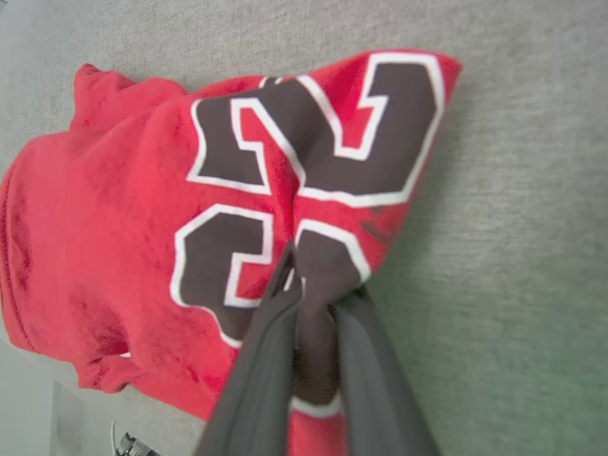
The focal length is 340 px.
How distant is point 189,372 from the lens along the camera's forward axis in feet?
0.45

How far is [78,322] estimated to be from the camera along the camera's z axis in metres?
0.16

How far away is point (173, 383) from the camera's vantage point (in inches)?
5.86

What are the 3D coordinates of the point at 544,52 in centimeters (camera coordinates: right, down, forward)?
(6.3, -4.6, 8.4)

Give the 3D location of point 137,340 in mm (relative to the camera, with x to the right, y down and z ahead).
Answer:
(-69, 47, 139)

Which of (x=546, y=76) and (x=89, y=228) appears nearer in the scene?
(x=546, y=76)

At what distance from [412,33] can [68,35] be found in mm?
274

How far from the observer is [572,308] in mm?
82

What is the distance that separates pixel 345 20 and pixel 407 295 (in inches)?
3.79

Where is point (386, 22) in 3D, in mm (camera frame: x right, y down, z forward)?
(27, -68, 107)

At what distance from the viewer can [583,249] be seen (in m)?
0.08

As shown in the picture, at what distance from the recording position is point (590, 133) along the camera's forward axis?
0.260 ft

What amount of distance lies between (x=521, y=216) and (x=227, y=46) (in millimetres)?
134

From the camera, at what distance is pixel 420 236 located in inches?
3.99

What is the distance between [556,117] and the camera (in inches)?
3.26

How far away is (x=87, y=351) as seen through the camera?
170 millimetres

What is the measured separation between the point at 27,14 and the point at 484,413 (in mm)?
490

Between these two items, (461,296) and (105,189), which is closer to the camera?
(461,296)

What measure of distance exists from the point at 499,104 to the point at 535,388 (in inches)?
3.08

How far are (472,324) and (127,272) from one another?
5.00 inches

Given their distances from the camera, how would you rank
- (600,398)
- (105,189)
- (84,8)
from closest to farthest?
(600,398) → (105,189) → (84,8)

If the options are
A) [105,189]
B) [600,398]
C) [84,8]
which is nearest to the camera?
[600,398]

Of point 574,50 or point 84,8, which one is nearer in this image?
point 574,50
